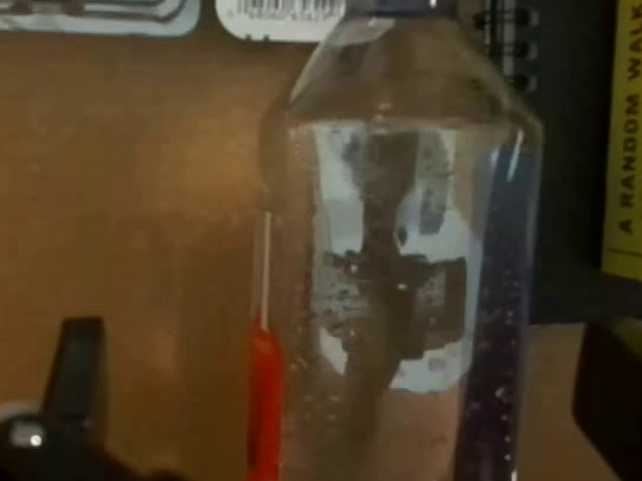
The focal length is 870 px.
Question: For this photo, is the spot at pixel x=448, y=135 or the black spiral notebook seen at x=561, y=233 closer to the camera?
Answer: The spot at pixel x=448, y=135.

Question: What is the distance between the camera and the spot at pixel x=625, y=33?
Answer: 24.3 cm.

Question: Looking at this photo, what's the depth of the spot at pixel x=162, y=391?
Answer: 25.4 cm.

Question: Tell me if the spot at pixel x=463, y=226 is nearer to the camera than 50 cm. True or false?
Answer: True.

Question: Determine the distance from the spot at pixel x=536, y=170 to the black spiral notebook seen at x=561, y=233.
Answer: 5.4 cm.

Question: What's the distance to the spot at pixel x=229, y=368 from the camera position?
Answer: 25.6 cm.

